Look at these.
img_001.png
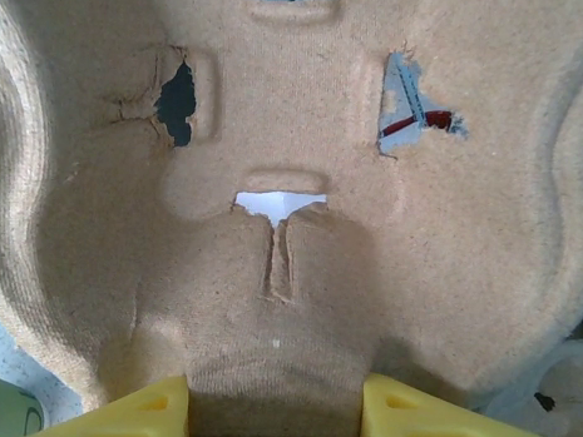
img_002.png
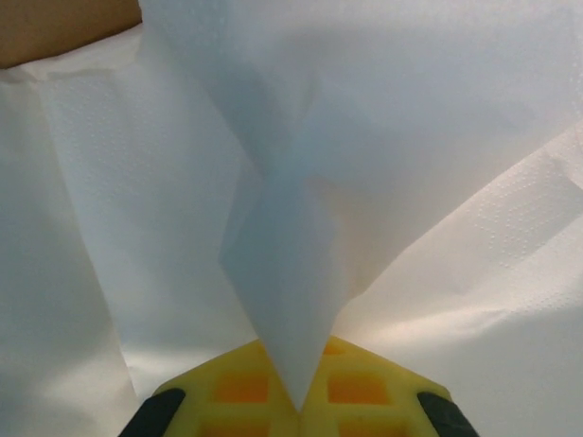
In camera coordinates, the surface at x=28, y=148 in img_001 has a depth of 71 mm.
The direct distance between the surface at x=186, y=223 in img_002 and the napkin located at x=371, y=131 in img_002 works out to 57 mm.
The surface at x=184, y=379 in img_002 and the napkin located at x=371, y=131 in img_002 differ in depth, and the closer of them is the surface at x=184, y=379 in img_002.
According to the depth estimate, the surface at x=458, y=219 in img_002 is 109 mm from the camera.
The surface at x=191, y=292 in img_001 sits 95 mm from the camera.
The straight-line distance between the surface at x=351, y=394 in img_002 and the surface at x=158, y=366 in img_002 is 66 mm.
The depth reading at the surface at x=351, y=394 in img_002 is 70 mm.
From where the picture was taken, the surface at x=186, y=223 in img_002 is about 103 mm away.
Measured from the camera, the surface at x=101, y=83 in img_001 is 85 mm away.
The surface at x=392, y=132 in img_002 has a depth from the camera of 97 mm.
